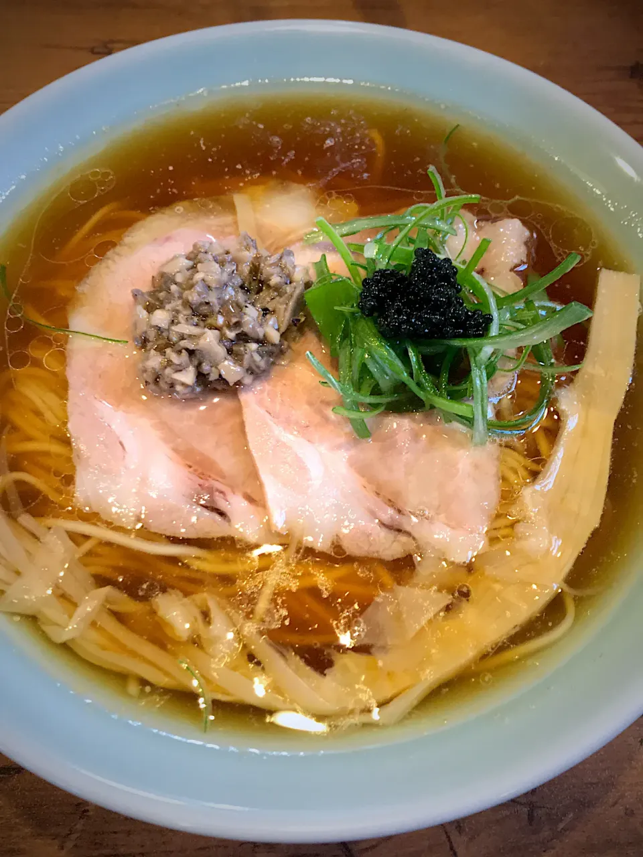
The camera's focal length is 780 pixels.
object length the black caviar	3.2 cm
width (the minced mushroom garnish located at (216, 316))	5.3 cm
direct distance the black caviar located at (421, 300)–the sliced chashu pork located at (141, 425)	8.6 cm
